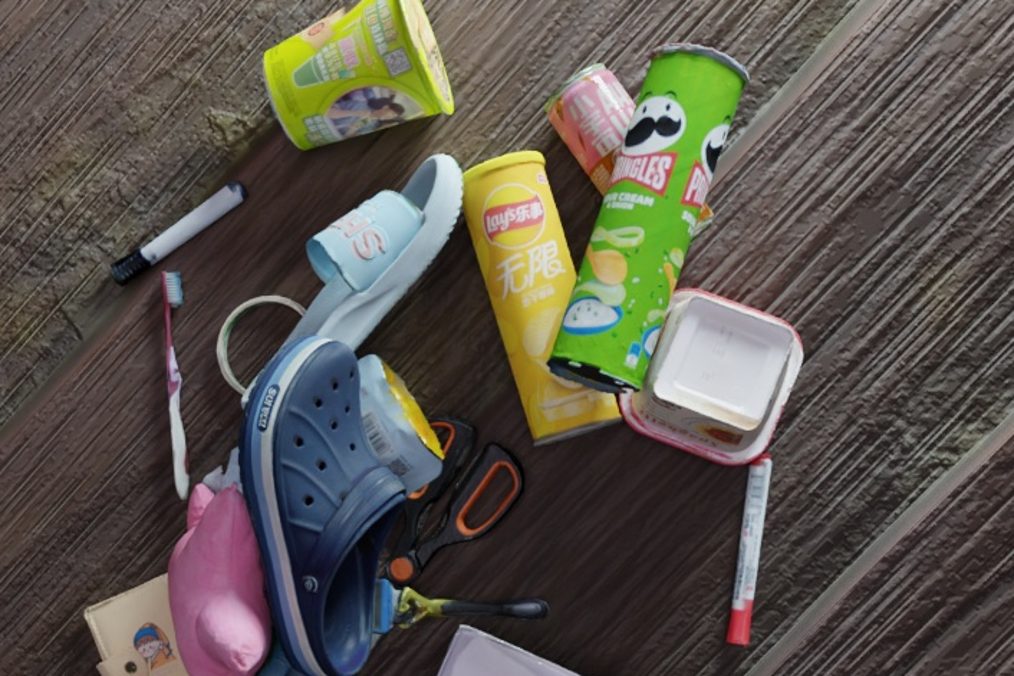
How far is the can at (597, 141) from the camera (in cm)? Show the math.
Edge pixels: (580, 69), (697, 233)
True size across the view ≈ 15.1 cm
Size in the image = √((697 − 580)² + (233 − 69)²) = 201 px
Focal length ≈ 1320 px
Distance from the camera = focal length × true size / size in the image = 1320 × 15.1 / 201 = 99.2 cm
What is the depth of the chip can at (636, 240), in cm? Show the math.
Edge pixels: (705, 47), (592, 388)
True size across the view ≈ 25.2 cm
Size in the image = √((705 − 592)² + (388 − 47)²) = 359 px
Distance from the camera = focal length × true size / size in the image = 1320 × 25.2 / 359 = 92.7 cm
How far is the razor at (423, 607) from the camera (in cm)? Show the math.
Edge pixels: (376, 594), (547, 615)
True size across the view ≈ 13.4 cm
Size in the image = √((547 − 376)² + (615 − 594)²) = 172 px
Distance from the camera = focal length × true size / size in the image = 1320 × 13.4 / 172 = 102.8 cm
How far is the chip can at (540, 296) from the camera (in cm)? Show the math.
Edge pixels: (494, 157), (579, 435)
True size across the view ≈ 22.0 cm
Size in the image = √((579 − 494)² + (435 − 157)²) = 291 px
Distance from the camera = focal length × true size / size in the image = 1320 × 22.0 / 291 = 99.8 cm
